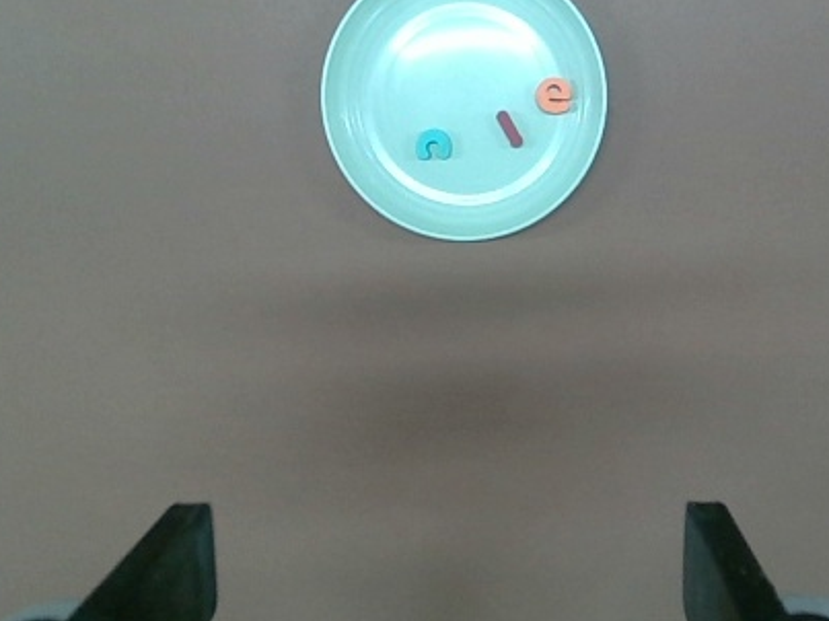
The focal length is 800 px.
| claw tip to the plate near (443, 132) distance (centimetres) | 42.8 |
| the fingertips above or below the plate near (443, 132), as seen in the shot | below |
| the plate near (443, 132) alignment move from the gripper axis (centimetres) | left by 3.3, then up by 8.8 |
